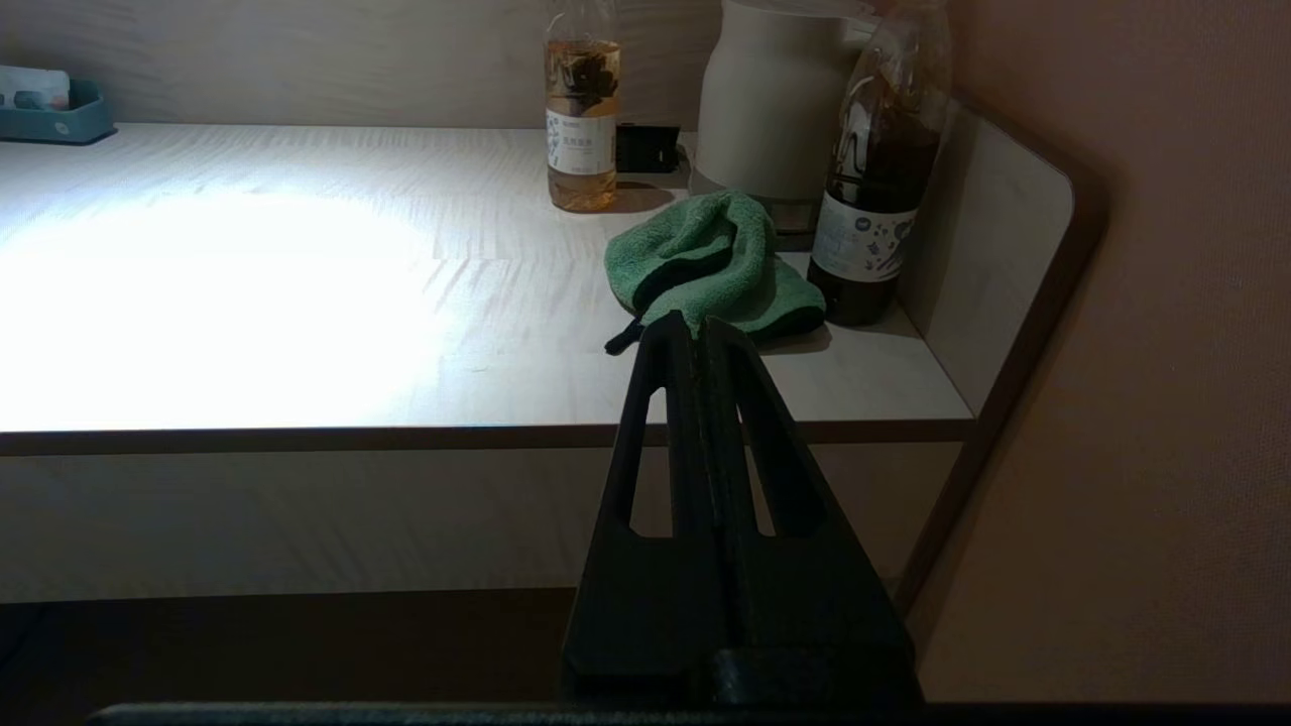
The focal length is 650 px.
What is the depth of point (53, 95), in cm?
67.1
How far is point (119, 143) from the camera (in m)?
0.69
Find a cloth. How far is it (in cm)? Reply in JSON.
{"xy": [712, 264], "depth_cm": 47.6}
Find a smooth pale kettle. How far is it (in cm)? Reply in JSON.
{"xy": [771, 95], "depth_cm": 49.2}
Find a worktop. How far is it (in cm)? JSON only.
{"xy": [303, 303], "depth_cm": 47.5}
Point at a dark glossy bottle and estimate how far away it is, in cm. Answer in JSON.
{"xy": [876, 170], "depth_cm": 40.6}
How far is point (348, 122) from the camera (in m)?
0.76
